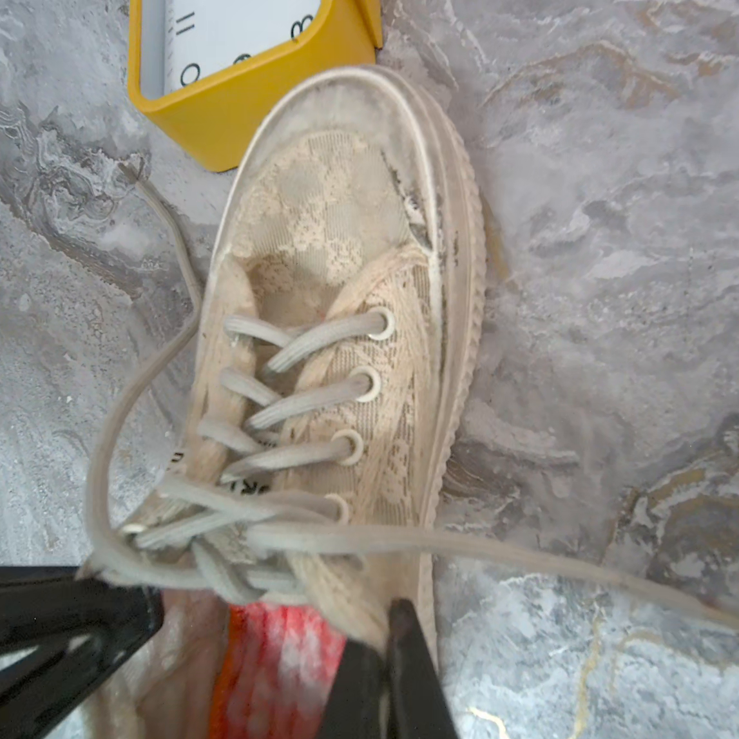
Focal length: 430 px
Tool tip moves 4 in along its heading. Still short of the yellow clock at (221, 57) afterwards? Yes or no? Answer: yes
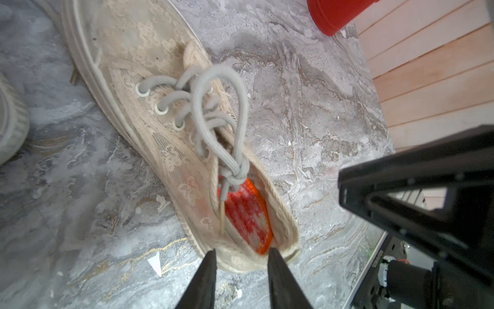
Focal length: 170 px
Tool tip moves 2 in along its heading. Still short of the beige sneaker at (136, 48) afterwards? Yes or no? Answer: yes
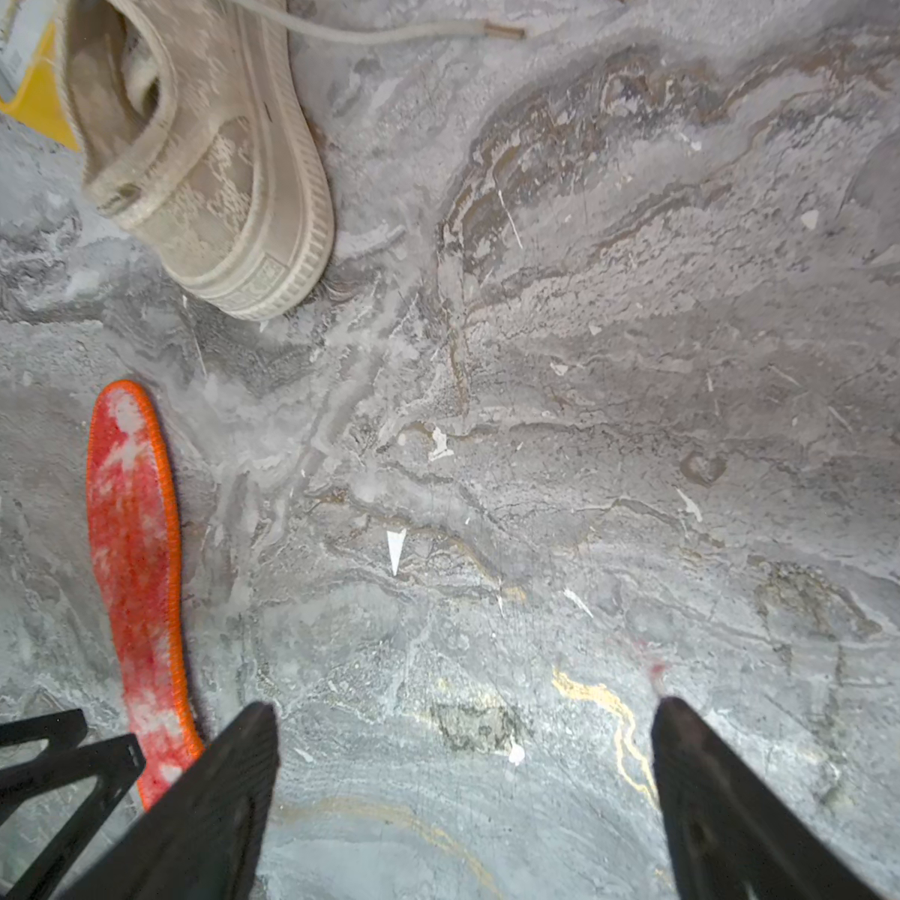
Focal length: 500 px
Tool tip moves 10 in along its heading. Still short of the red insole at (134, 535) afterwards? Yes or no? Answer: no
